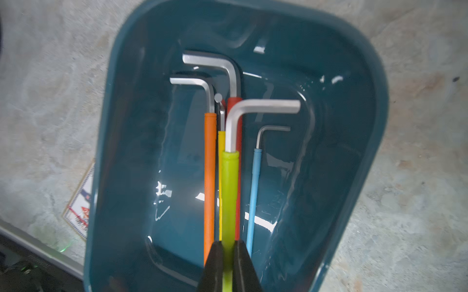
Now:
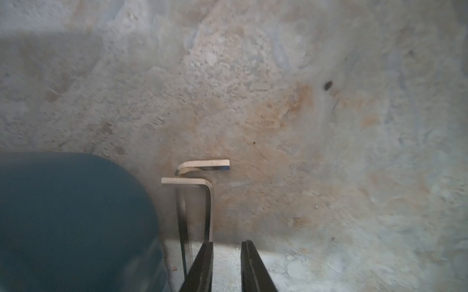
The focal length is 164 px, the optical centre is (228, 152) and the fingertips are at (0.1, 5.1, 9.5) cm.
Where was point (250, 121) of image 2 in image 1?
[397, 87]
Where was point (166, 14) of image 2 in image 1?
[372, 11]
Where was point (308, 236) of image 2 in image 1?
[406, 176]
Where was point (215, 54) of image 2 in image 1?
[393, 41]
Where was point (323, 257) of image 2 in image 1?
[411, 194]
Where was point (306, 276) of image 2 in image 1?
[393, 206]
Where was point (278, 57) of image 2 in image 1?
[431, 54]
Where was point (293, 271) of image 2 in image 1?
[385, 201]
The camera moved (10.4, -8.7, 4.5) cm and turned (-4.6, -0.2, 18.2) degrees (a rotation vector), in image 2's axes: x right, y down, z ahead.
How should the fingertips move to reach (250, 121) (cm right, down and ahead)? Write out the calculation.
Match in image 1: (397, 87)
Lens distortion: small
Without the rotation = (397, 87) rotated by (4.6, 0.2, -18.2) degrees = (374, 18)
Parallax in x = 374 - 250 = 124 px
Pixels from centre = 374 - 228 = 146 px
Depth = (focal length * move right - pixels from centre * move ahead) / parallax = (164 * 10.4 - 146 * 4.5) / 124 = (1705.6 - 657) / 124 = 1048.6 / 124 = 8.5 cm
Right of the camera = (x - centre x) * depth / focal length = (250 - 228) * 8.5 / 164 = 1.1 cm
Down from the camera = (y - centre y) * depth / focal length = (121 - 152) * 8.5 / 164 = -1.6 cm
Offset = (right, down, depth) - fingertips = (1.1, -1.6, 8.5) - (0.1, 5.1, 9.5) = (1.0, -6.7, -1.0) cm
If I closed now, would that point be between the fingertips? no
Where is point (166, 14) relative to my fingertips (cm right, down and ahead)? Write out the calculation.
Match in image 1: (372, 11)
Lens distortion: small
Without the rotation = (372, 11) rotated by (4.6, 0.2, -18.2) degrees = (328, -57)
Parallax in x = 328 - 166 = 162 px
Pixels from centre = 328 - 228 = 100 px
Depth = (focal length * move right - pixels from centre * move ahead) / parallax = (164 * 10.4 - 100 * 4.5) / 162 = (1705.6 - 450) / 162 = 1255.6 / 162 = 7.8 cm
Right of the camera ≈ -2.9 cm
Down from the camera ≈ -6.1 cm
Offset = (right, down, depth) - fingertips = (-2.9, -6.1, 7.8) - (0.1, 5.1, 9.5) = (-3.0, -11.2, -1.7) cm
If I closed now, would that point be between the fingertips? no
